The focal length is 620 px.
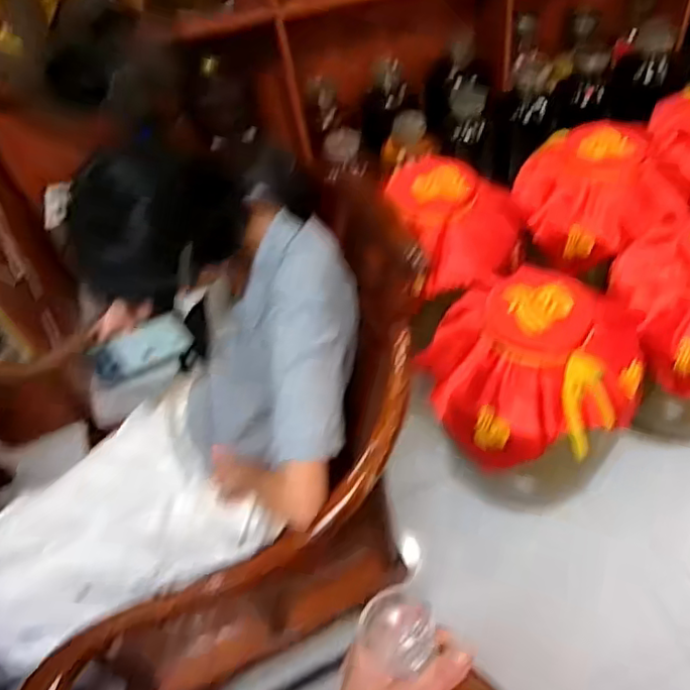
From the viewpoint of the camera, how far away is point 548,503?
140.6 centimetres

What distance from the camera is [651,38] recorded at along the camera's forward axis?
1.972 m

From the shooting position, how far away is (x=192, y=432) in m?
1.093

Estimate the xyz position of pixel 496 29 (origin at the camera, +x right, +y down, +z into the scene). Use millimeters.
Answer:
(495, -1021, 1937)

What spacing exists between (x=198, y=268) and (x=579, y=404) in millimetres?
729

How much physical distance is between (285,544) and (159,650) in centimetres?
40.1

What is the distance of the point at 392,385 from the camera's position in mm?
837

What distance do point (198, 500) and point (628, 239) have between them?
1.102 m

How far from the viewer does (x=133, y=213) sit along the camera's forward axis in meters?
0.718

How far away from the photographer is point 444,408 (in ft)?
4.063

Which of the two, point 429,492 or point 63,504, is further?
point 429,492

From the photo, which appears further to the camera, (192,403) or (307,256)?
(192,403)

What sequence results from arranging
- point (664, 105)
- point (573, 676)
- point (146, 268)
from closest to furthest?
point (146, 268)
point (573, 676)
point (664, 105)

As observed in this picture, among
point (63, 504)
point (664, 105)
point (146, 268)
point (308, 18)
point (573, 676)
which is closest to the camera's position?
point (146, 268)

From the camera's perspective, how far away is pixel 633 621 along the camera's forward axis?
123.1 centimetres

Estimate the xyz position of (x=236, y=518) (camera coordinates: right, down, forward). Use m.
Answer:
(-0.163, 0.268, 1.011)

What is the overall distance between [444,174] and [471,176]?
69mm

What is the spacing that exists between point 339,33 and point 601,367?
4.754ft

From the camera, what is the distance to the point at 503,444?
1151 millimetres

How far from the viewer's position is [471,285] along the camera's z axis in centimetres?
142.1

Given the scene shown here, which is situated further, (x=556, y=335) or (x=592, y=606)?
(x=592, y=606)

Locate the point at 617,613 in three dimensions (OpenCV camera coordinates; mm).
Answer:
(568, 556, 1255)

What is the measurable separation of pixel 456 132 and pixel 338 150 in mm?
386
